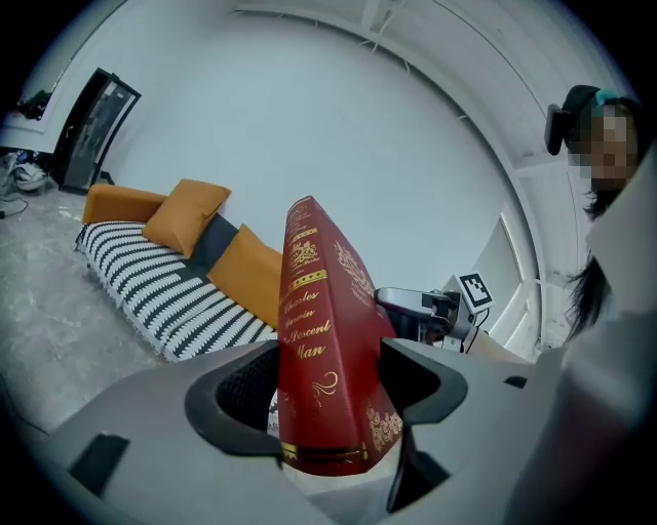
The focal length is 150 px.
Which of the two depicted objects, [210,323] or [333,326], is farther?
[210,323]

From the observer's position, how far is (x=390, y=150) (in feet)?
3.01

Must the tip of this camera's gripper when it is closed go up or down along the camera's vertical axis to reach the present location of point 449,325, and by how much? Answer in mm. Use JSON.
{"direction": "down", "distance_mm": 24}

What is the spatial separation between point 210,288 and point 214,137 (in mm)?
1094

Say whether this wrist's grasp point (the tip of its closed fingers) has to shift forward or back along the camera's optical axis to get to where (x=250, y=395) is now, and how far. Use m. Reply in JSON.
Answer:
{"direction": "back", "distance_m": 0.041}

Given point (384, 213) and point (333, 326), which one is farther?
point (384, 213)

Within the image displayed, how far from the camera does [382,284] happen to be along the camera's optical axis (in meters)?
1.09

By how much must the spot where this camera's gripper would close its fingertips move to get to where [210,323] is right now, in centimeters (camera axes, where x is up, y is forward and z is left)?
(-19.9, 43.5, 51.0)

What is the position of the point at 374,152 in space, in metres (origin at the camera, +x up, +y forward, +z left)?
(0.786, 0.915, -0.318)

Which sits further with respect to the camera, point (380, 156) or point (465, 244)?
point (465, 244)

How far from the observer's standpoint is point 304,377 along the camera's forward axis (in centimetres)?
8.4

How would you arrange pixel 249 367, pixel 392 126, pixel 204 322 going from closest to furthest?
pixel 249 367
pixel 204 322
pixel 392 126

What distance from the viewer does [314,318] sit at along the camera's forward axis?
0.10m

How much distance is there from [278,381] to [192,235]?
3.026ft

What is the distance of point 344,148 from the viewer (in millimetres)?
897

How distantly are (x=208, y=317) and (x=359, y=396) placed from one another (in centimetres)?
74.4

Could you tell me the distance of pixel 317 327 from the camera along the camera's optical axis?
9.9 centimetres

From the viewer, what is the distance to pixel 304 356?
0.302 feet

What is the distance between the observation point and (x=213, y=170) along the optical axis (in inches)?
33.22

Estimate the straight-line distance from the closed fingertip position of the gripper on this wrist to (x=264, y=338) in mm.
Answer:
734

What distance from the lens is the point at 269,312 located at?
807mm

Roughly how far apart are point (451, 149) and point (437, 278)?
113.1 centimetres

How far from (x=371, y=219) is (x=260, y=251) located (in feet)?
2.38

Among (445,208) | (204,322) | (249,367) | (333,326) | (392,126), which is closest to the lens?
(249,367)

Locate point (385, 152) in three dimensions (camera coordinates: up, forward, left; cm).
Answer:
(80.1, 92.0, -40.4)

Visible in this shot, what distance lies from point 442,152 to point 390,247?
3.145ft

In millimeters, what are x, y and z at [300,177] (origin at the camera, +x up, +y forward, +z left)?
(563, 915, 182)
